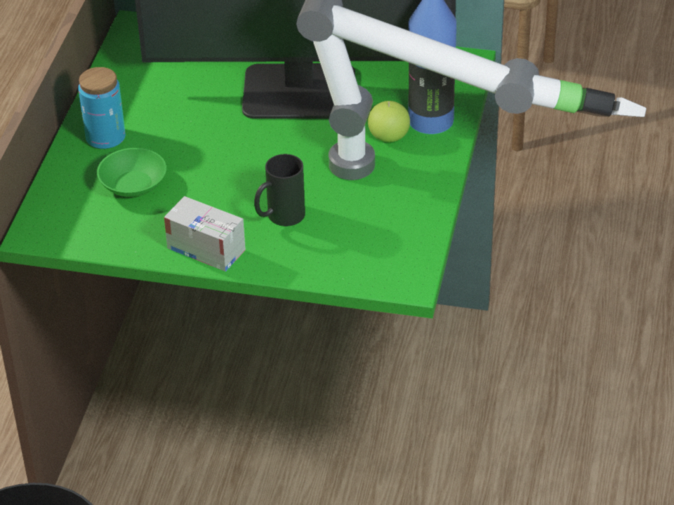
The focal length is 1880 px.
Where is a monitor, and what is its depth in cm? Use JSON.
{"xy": [260, 42], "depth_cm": 362.4}
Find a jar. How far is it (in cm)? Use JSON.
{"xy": [101, 108], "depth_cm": 352.0}
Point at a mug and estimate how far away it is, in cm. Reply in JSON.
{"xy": [283, 191], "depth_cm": 336.2}
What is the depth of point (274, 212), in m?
3.406
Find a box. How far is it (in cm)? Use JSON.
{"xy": [204, 233], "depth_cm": 329.8}
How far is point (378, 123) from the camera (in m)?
3.545
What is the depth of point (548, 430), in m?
4.025
